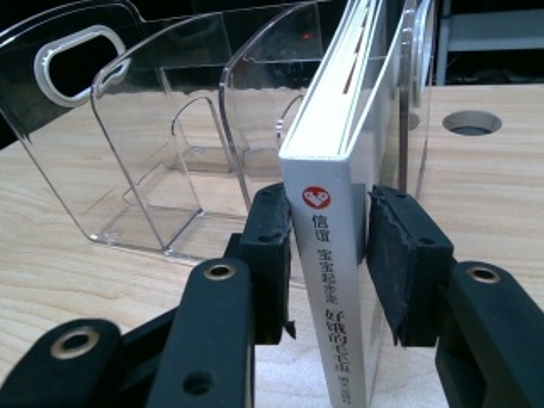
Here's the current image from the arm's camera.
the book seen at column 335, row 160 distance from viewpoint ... 7.7 cm
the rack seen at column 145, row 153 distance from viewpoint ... 23.5 cm
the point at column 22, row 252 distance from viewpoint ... 30.8 cm
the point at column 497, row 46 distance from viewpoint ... 145.6 cm
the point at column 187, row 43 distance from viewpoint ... 26.3 cm
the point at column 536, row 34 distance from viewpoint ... 138.7 cm
